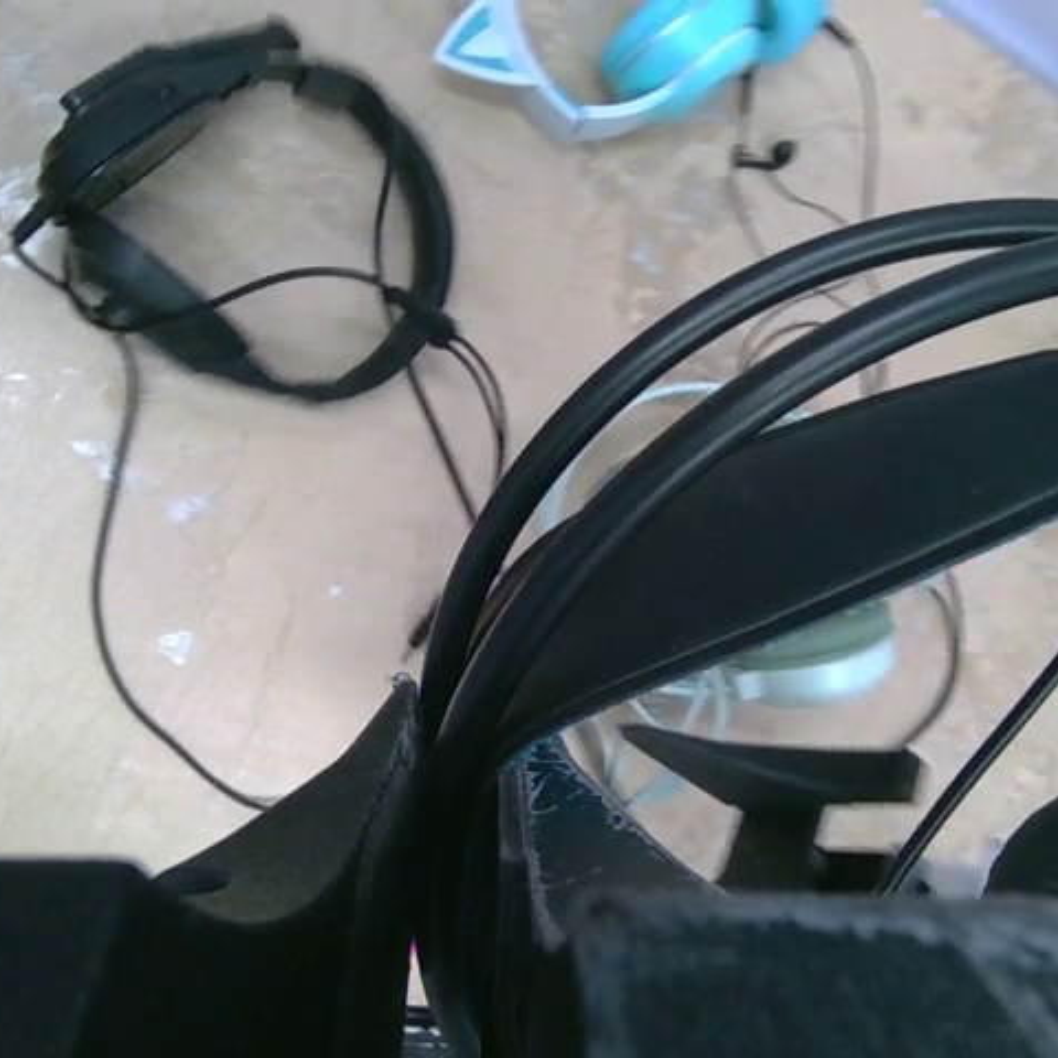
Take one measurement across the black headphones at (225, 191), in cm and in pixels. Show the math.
Real size ≈ 19.3 cm
Edge pixels: (60, 130), (450, 275)
Size in pixels = √((450 − 60)² + (275 − 130)²) = 416 px
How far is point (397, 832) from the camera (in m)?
0.10
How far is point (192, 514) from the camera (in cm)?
47.6
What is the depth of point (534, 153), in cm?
53.1
